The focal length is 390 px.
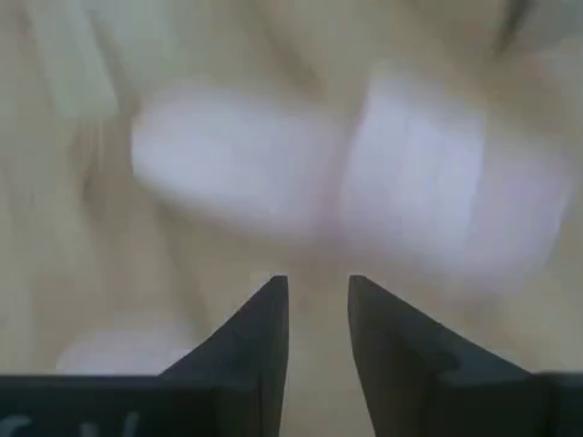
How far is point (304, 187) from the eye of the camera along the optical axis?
10.23 inches

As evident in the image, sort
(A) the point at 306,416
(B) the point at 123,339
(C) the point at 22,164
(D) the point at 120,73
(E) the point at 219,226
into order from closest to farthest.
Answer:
(A) the point at 306,416, (B) the point at 123,339, (E) the point at 219,226, (C) the point at 22,164, (D) the point at 120,73

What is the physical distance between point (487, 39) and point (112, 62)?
304mm

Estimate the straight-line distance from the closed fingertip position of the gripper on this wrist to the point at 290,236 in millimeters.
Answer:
137

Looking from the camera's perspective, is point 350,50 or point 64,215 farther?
point 350,50

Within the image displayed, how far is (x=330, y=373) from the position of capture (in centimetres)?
21.0

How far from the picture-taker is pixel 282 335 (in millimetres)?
82

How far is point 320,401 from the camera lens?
204 mm

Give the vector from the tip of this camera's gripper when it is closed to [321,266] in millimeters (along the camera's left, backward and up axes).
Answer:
(-8, -127, -10)

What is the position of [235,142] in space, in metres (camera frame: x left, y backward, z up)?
(0.040, -0.278, 0.053)

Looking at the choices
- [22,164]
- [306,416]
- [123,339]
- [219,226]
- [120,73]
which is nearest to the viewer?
[306,416]

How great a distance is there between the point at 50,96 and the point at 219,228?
0.607ft

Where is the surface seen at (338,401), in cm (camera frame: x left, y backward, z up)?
(-2.4, -20.4, -9.5)

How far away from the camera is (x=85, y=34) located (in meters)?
0.34

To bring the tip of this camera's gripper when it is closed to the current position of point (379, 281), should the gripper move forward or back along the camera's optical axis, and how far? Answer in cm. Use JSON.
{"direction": "forward", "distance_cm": 12.2}

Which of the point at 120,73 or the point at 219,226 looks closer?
the point at 219,226

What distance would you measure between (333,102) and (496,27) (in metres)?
0.16

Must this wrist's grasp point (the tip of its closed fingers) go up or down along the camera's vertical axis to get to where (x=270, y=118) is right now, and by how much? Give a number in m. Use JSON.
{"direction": "up", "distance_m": 0.092}

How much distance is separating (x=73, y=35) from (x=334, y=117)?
24.0 cm

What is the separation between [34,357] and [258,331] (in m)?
0.21

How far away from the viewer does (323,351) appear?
0.705 feet

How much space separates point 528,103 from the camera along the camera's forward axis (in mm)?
286

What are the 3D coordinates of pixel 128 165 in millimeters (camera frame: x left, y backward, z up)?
(114, -274, 37)

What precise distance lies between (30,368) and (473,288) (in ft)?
0.83

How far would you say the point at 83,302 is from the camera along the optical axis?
23.2 centimetres

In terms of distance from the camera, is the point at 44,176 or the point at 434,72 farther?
the point at 434,72

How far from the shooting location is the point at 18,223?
257mm
